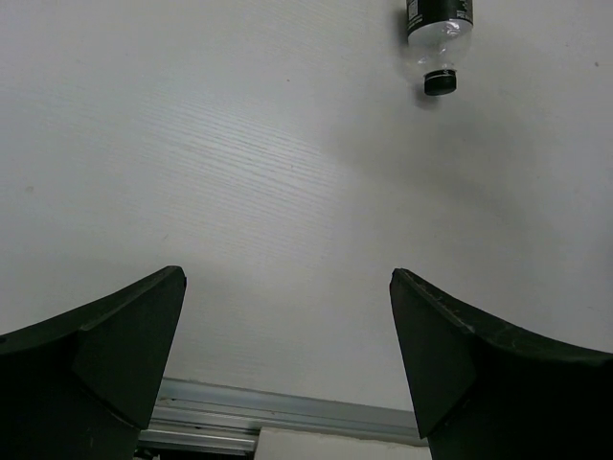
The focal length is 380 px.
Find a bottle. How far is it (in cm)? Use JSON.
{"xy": [439, 24], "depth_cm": 36.1}
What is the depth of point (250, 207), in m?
0.348
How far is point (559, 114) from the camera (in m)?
0.474
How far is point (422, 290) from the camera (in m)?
0.116
